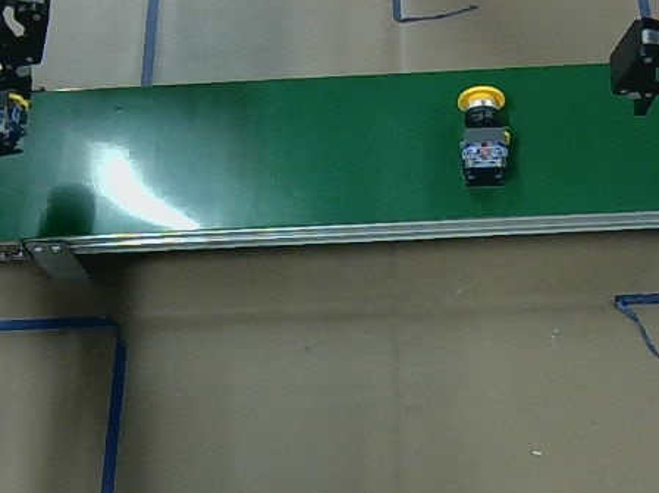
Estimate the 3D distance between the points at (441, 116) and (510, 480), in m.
0.315
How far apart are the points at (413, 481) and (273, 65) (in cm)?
43.5
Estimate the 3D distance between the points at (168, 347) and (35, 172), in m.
0.188
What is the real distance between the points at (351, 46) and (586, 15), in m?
0.232
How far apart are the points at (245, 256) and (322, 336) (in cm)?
10.7
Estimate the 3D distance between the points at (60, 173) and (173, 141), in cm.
9.9
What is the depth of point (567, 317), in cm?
87.2
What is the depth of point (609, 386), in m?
0.848
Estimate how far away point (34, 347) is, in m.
0.892
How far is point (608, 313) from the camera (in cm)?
87.4
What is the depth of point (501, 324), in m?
0.871
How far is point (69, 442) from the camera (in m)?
0.852
